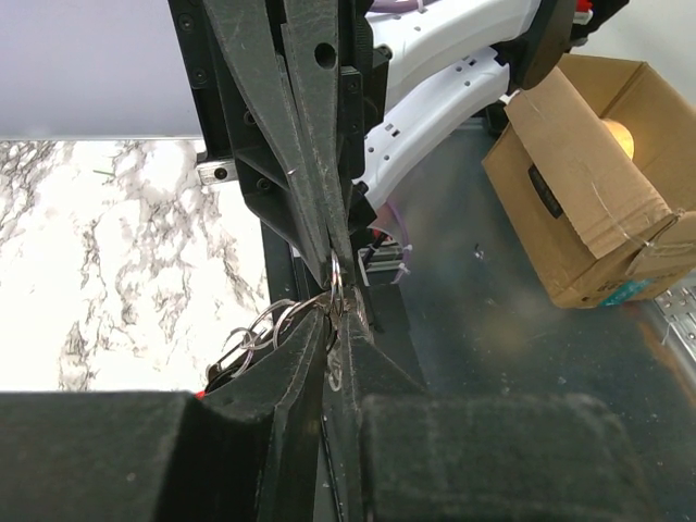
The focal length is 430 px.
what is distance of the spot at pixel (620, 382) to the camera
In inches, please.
20.8 in
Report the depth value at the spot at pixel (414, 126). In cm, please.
42.3 cm
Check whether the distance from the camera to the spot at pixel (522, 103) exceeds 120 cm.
no
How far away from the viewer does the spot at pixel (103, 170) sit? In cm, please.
58.1 cm
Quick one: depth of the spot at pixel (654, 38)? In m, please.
1.872 m
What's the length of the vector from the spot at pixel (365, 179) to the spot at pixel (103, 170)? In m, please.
0.390 m
